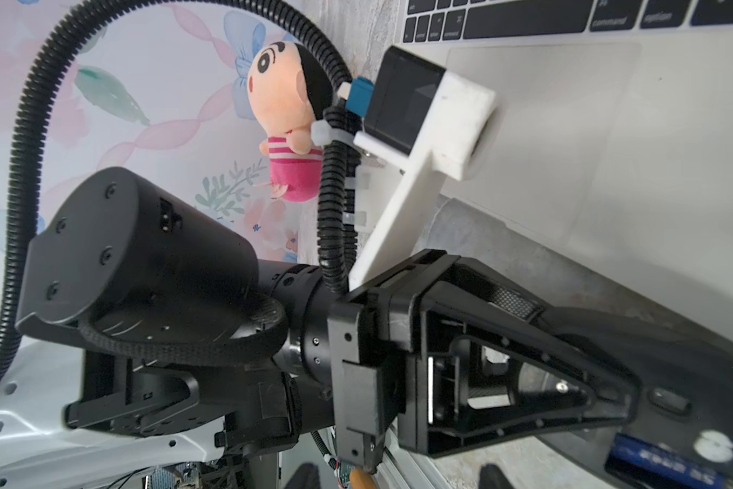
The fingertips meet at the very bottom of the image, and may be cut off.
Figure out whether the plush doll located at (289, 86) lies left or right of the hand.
left
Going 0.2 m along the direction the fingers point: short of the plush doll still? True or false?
True
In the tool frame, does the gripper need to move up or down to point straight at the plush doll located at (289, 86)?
Up
